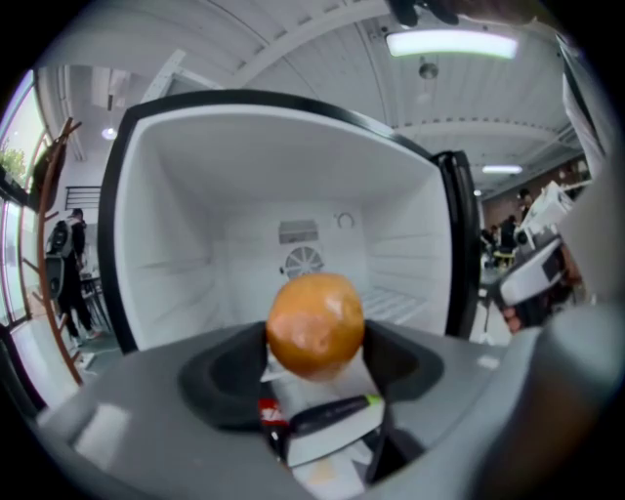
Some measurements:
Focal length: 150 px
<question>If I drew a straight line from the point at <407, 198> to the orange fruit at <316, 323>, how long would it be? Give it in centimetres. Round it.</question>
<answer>28 centimetres.</answer>
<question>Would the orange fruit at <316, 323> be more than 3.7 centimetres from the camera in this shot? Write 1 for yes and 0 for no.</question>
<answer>1</answer>
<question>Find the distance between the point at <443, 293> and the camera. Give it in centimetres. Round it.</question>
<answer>20 centimetres.</answer>
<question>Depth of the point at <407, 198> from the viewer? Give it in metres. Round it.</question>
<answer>0.24 metres.</answer>
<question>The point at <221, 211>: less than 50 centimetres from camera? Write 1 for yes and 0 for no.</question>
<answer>1</answer>
